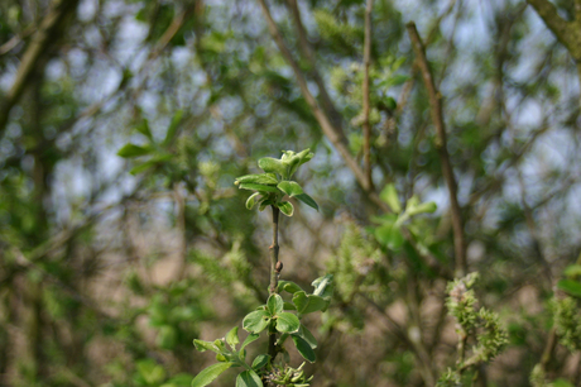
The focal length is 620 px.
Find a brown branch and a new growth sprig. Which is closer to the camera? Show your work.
Brown branch: pixel (442, 148), depth ≈ 51.8 cm
New growth sprig: pixel (277, 182), depth ≈ 34.9 cm
Compare the depths: 34.9 < 51.8
Closer: new growth sprig
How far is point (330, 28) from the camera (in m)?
0.562
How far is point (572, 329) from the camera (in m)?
0.471
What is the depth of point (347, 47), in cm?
58.2
